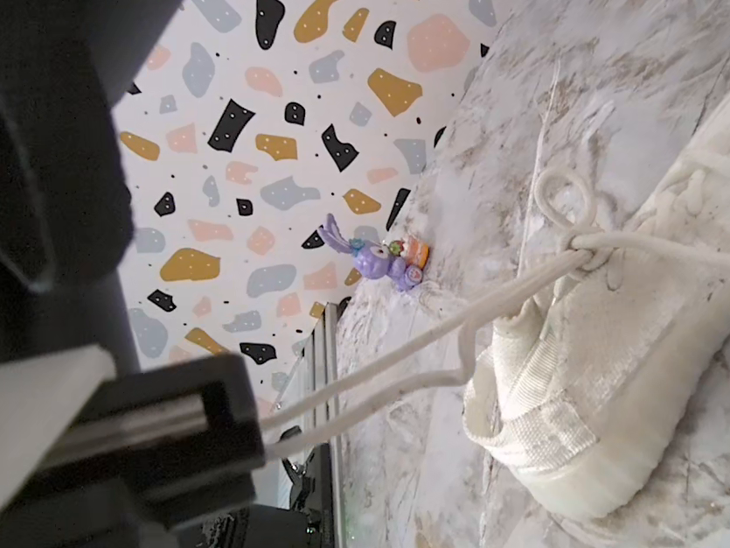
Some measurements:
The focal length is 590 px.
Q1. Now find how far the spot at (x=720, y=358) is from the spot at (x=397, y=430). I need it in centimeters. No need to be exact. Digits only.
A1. 29

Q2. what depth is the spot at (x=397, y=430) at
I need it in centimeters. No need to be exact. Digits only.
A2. 46

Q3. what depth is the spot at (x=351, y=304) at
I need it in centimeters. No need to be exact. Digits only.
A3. 69

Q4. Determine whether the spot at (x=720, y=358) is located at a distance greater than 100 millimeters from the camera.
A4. yes

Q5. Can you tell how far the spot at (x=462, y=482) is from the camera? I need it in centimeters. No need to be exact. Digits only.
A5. 35

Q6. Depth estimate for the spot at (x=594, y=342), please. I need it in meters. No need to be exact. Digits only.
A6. 0.20

